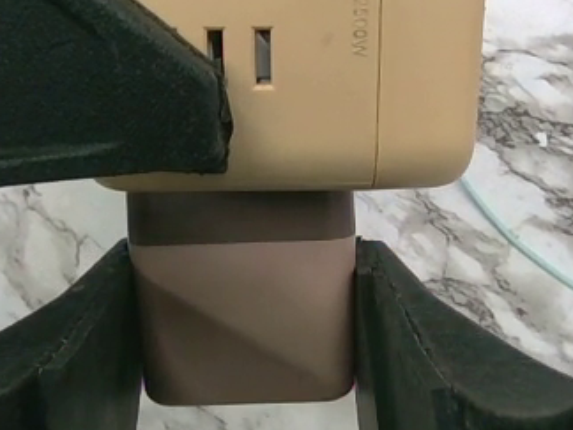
Q1. Judging from the image, how far is the surface at <549, 92> from the surface at <105, 414> in cm? No need to be exact. Digits only.
A1. 32

Q2. What depth does the camera see the surface at <168, 156> at in cm? No need to be exact. Digits only.
A2. 9

Q3. Where along the depth axis is the surface at <271, 225>, counting from the camera in cm? No need to be exact. Digits only.
A3. 12

Q4. how far away is the surface at <105, 414> from the camera in this shot
Report lengths in cm. No need to be exact. Digits only.
A4. 10

Q5. Compute the depth of the surface at <66, 135> in camera coordinates. Report lengths in cm. No need to be exact. Digits only.
A5. 9

